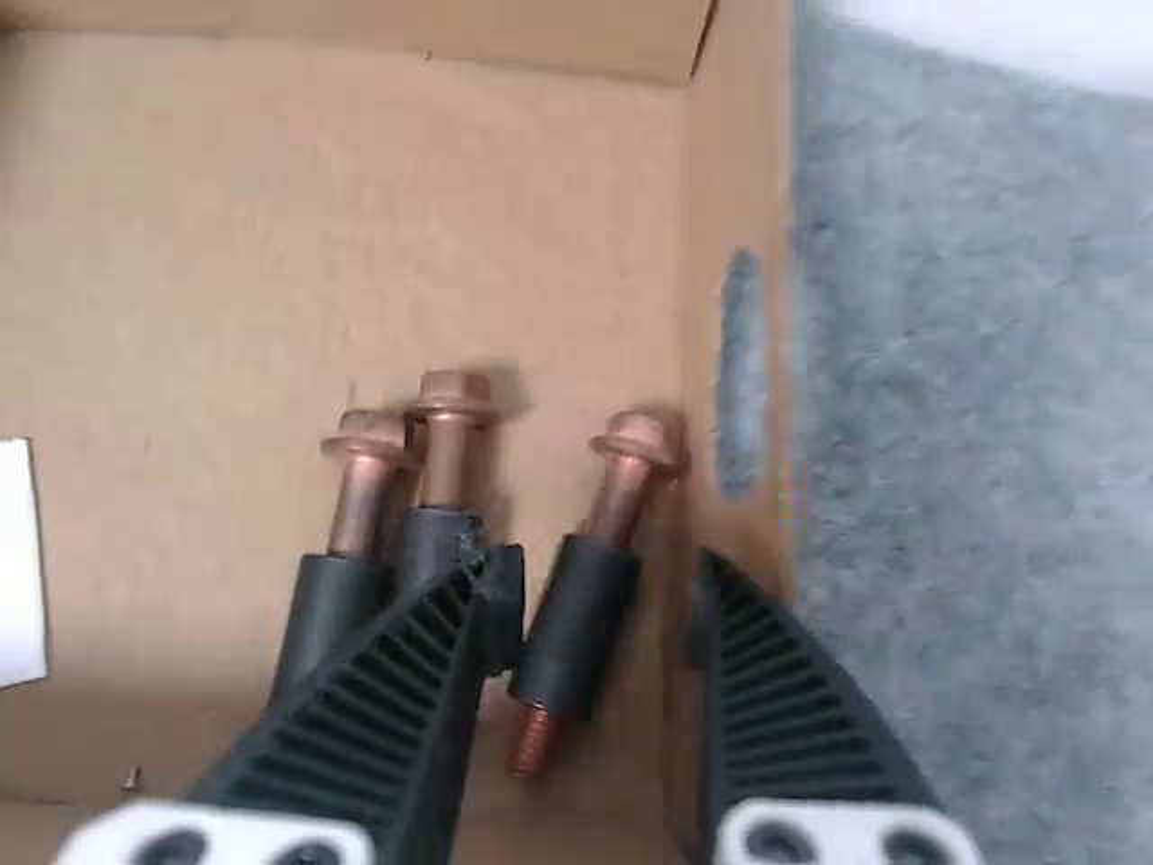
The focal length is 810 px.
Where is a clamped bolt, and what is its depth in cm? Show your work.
Pixel: (595, 581)
Endpoints: (527, 778), (648, 415)
Size in the image = √((648 - 527)² + (778 - 415)²) = 383 px
Physical size ≈ 7.7 cm
Distance from the camera = focal length × physical size / size in the image = 810 × 7.7 / 383 = 16.3 cm
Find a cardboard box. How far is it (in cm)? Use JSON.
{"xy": [262, 226], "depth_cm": 18.6}
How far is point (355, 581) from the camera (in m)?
0.157
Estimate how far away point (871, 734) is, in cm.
8.8
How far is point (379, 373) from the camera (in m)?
0.182
